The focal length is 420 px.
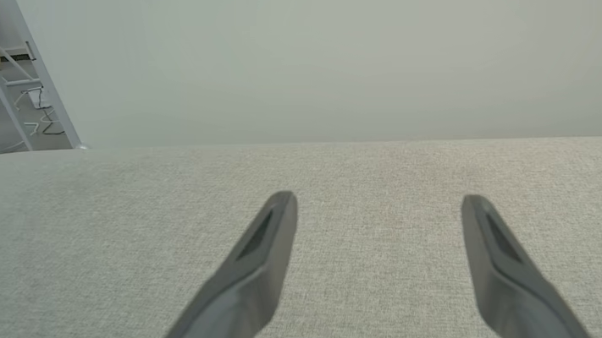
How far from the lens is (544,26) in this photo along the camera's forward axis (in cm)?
53.5

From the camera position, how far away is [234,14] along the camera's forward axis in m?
0.672

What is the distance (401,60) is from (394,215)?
36.7 cm

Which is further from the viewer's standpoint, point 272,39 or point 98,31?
point 98,31

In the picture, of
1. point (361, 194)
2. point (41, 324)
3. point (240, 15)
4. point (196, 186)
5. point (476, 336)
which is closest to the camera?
point (476, 336)

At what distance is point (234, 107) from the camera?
0.763 m

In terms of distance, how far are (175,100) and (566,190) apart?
66.8cm

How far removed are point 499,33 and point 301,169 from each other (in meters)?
0.366

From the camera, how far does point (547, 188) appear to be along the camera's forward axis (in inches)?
13.05

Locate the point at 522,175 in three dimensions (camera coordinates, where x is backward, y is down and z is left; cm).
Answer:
(-35.6, 0.6, -20.2)

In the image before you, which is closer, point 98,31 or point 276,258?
point 276,258

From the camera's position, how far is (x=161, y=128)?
0.844 metres

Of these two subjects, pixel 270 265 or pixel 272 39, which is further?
pixel 272 39

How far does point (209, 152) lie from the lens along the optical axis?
0.507 m

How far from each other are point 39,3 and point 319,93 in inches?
20.46

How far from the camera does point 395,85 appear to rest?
0.646 metres

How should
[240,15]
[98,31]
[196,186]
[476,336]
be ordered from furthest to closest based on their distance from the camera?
[98,31] > [240,15] > [196,186] > [476,336]

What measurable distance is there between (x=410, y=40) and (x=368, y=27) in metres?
0.065

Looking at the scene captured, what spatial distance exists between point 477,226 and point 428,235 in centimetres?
22.0

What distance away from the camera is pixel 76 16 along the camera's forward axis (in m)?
0.770

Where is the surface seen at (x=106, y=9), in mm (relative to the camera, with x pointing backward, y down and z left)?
(-742, -268, 324)

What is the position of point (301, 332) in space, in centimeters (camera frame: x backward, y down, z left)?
(-24.8, 9.7, -0.1)

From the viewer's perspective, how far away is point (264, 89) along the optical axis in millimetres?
726
